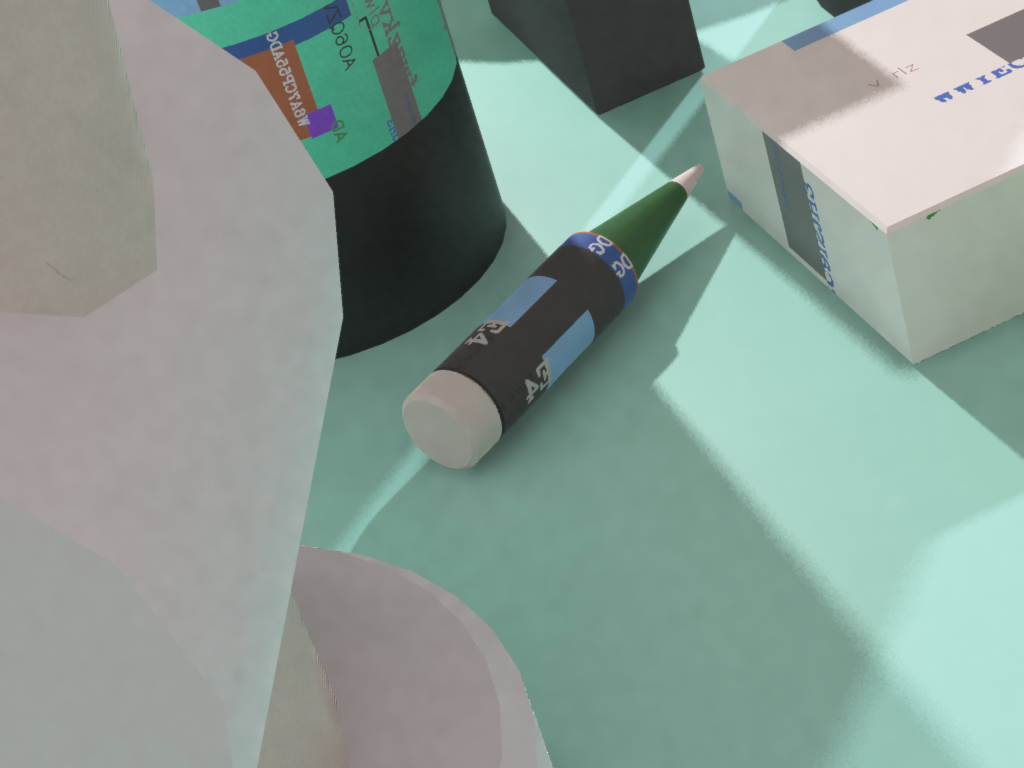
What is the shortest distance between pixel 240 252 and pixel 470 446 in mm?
141

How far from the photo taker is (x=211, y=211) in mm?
302

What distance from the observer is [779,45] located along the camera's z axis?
48.5 centimetres

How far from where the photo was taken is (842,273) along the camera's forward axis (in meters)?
0.45

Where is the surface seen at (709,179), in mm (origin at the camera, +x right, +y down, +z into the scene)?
(42, -43, 510)

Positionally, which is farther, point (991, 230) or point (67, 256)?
point (991, 230)

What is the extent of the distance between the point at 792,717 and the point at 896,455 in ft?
0.21

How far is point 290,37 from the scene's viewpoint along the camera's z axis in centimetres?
45.3

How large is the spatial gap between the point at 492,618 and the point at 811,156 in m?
0.11

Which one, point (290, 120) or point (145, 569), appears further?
point (290, 120)

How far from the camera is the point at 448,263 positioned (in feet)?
1.62

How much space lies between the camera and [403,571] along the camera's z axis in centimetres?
37.6

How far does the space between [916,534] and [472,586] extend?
0.253ft

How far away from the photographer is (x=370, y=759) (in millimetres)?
341

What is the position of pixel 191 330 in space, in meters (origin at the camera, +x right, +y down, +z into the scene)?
(-0.038, -0.006, 0.284)

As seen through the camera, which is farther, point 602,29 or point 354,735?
point 602,29

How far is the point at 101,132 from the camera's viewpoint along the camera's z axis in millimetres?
272
